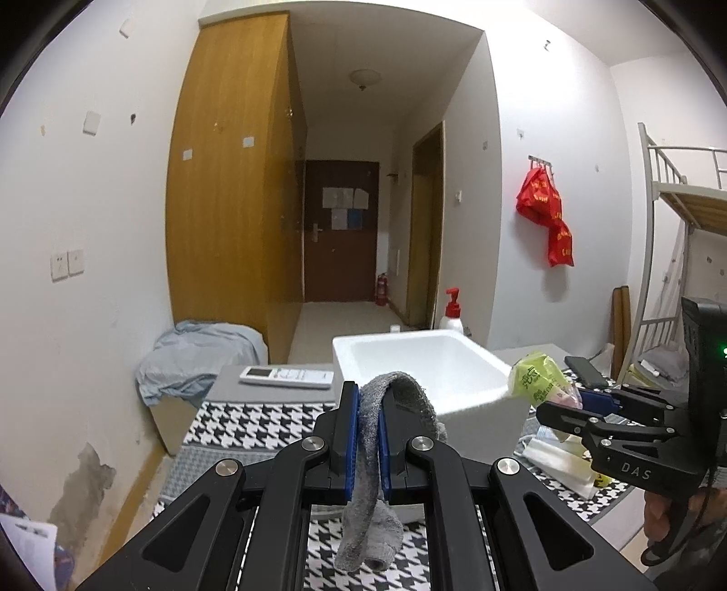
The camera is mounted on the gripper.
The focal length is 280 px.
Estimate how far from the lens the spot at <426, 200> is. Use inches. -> 106.6 inches.
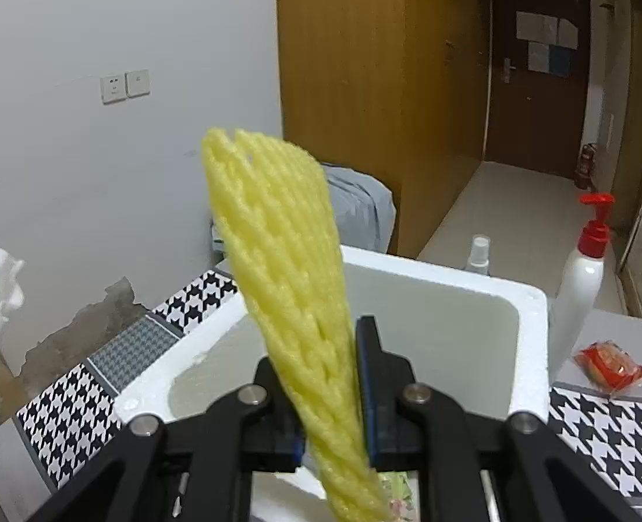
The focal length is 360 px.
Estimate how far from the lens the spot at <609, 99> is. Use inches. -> 83.6 inches.
